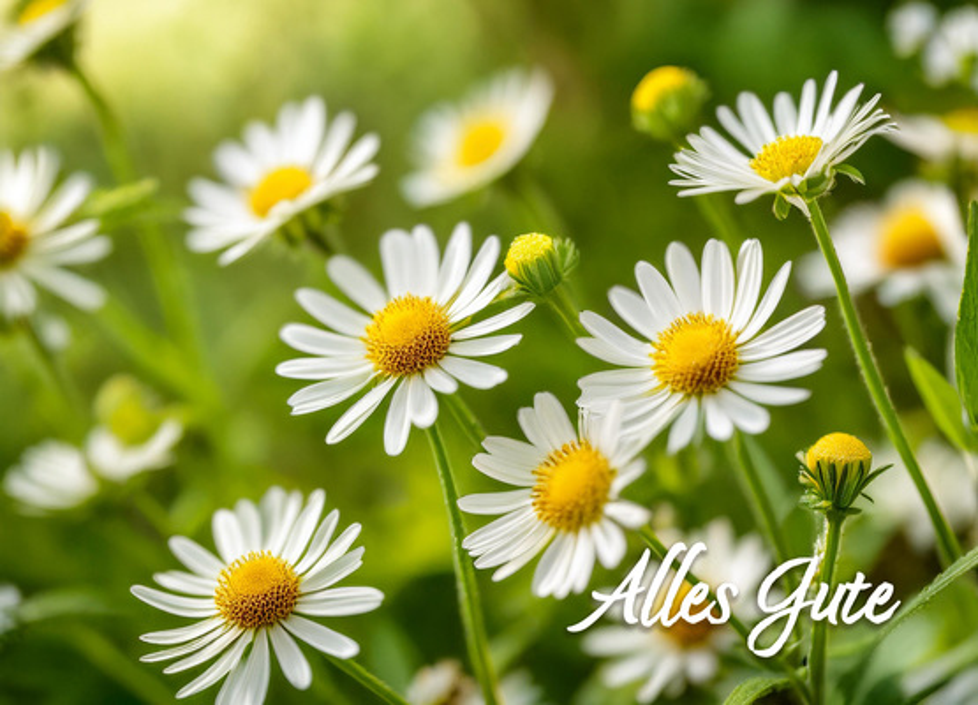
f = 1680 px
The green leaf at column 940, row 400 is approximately 0.4 cm in width.
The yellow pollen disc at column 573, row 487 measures 1.0 cm across.
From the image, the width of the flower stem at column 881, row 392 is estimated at 0.2 cm.
